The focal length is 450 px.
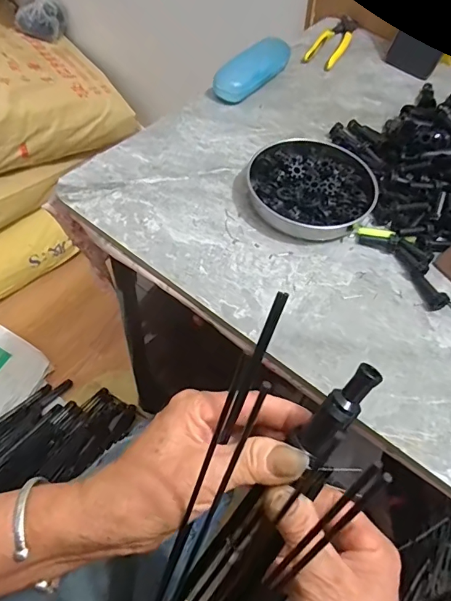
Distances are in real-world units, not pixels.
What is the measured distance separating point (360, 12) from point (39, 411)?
1.124 meters

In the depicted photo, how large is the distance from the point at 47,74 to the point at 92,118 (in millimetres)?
151

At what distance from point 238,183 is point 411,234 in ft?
0.655

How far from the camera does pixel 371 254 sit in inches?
18.67

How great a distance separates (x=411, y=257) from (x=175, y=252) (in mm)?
241

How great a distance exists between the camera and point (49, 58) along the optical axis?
121.5 centimetres

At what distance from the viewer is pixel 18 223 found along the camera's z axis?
121.5 centimetres

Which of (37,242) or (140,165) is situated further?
(37,242)

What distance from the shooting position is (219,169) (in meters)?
0.532

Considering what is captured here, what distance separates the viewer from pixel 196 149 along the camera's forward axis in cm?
55.0

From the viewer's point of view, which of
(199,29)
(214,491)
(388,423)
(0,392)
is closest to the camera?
(214,491)

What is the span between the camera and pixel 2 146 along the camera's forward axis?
1.072m

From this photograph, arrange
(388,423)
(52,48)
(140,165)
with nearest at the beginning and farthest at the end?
(388,423)
(140,165)
(52,48)

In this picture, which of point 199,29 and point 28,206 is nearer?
point 28,206

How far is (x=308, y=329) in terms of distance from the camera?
413 millimetres

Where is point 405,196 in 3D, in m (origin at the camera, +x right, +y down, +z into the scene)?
(0.205, -0.118, 0.507)

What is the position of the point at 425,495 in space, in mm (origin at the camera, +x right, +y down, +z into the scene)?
(467, 455, 1042)

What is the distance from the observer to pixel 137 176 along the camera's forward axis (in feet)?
1.679

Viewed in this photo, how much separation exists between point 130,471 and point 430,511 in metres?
1.038

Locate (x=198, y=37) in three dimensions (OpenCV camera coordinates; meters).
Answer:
(-0.110, -1.078, 1.832)

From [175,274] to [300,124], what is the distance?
0.998ft

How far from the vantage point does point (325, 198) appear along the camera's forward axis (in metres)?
0.482
